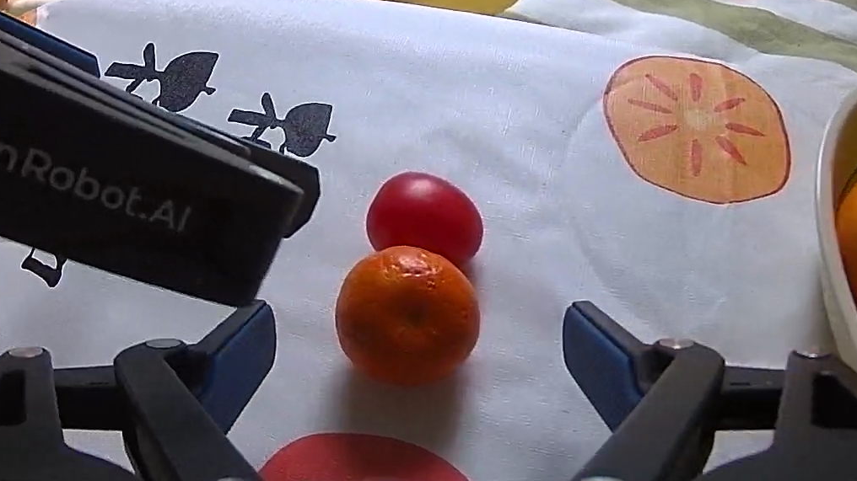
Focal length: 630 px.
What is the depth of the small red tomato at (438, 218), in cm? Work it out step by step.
Physical size ≈ 3.5 cm
Edges: (369, 205), (482, 227)
Apparent size = √((482 - 369)² + (227 - 205)²) = 115 px
Distance = focal length · physical size / apparent size = 630 · 3.5 / 115 = 19.2 cm
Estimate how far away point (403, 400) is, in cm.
17.3
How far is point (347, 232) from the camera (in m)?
0.21
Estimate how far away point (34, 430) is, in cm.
6.1
